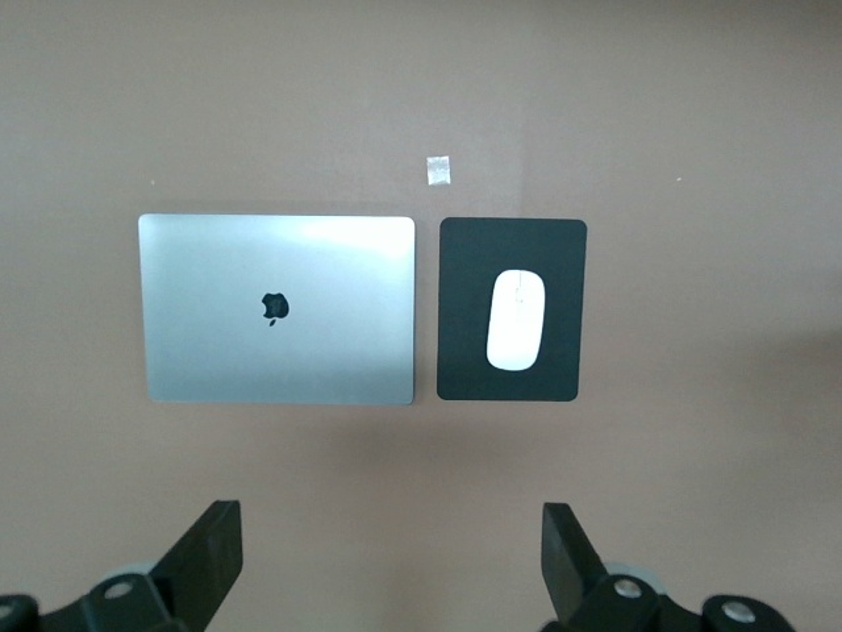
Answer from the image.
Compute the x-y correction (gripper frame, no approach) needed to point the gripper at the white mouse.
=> 4.4 inches to the right, 1.0 inches up
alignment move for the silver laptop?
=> 6.4 inches to the left, 1.6 inches up
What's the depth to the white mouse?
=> 22.8 inches
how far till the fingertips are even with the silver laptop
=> 16.1 inches
